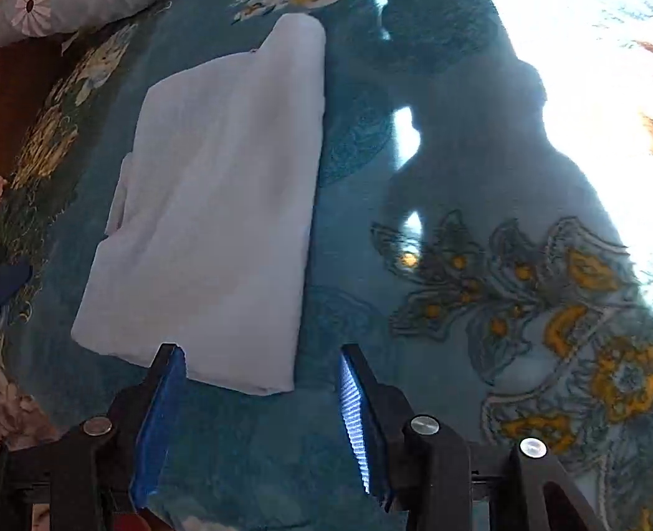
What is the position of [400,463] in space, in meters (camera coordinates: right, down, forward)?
(0.017, 0.042, 0.073)

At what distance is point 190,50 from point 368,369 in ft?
1.468

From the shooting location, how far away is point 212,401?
0.217m

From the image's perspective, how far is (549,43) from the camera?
18.1 cm

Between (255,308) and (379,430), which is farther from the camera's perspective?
(255,308)

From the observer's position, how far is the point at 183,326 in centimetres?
21.2

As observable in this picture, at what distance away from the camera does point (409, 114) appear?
0.217 metres

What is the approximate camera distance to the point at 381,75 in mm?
238

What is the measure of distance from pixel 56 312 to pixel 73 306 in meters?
0.041

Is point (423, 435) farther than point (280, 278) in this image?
No

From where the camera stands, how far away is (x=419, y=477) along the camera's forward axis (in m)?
0.070

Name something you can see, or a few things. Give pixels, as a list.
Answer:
- bedspread (632, 88)

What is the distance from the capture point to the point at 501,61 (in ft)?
0.643

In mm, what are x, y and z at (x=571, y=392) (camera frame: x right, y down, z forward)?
(108, 54, 134)

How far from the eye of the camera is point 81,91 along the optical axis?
581 mm

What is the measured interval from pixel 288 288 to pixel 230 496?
0.129 meters

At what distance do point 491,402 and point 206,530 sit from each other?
0.183 m

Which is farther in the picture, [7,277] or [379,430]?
[7,277]
